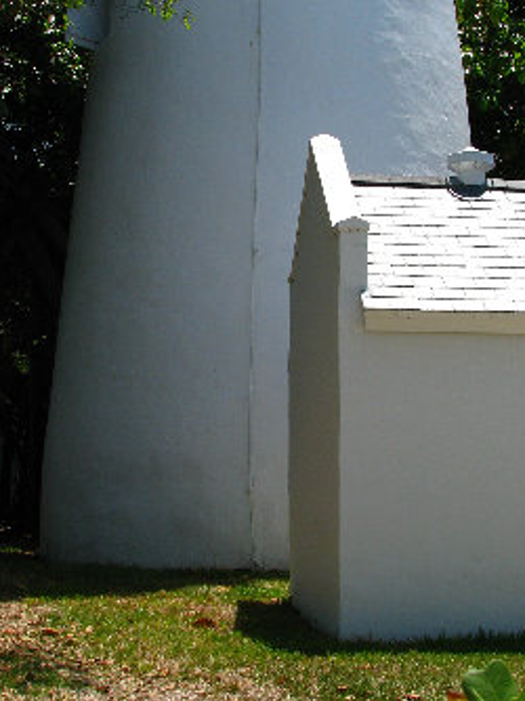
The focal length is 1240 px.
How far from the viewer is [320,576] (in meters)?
10.5

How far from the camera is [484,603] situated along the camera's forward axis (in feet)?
32.2

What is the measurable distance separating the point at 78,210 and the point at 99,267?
1114 millimetres

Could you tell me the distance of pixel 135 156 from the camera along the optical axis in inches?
620

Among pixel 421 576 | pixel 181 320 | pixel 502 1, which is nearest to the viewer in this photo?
pixel 421 576

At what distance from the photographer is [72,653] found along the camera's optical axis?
8770mm

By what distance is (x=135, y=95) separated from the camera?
15.9m

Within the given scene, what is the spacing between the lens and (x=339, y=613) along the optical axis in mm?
9636

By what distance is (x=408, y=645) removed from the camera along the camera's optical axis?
30.8 feet

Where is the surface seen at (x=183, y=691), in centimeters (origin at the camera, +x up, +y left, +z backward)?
(-209, 48, -772)

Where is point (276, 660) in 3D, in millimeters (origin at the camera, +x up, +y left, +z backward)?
(-2132, -96, -8655)

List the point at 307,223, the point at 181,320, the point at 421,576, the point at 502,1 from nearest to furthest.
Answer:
the point at 421,576
the point at 307,223
the point at 181,320
the point at 502,1

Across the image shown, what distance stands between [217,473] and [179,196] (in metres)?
3.44

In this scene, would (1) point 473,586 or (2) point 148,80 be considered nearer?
(1) point 473,586

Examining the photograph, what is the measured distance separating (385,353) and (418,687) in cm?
299

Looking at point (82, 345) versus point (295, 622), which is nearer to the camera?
point (295, 622)

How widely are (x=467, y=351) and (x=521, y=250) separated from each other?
124 centimetres

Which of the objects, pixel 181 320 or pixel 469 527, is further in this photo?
pixel 181 320

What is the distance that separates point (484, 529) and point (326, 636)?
1503 mm

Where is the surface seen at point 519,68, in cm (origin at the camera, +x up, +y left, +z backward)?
(450, -410, -1946)

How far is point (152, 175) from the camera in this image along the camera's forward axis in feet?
51.1

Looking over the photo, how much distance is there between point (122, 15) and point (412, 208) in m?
6.74

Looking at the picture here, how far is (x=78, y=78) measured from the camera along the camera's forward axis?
18.7 meters
